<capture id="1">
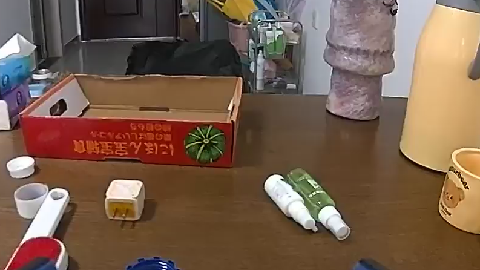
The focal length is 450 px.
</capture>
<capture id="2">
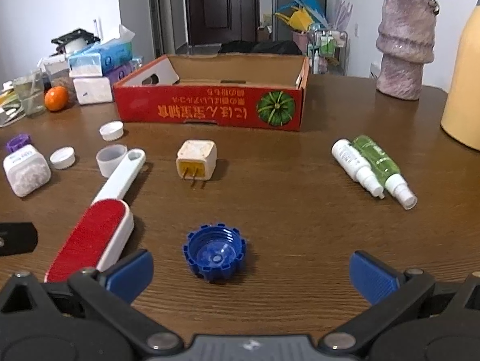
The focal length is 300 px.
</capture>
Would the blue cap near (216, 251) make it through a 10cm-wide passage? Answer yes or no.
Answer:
yes
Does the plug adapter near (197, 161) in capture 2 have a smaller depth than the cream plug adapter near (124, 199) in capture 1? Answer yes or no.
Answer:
yes
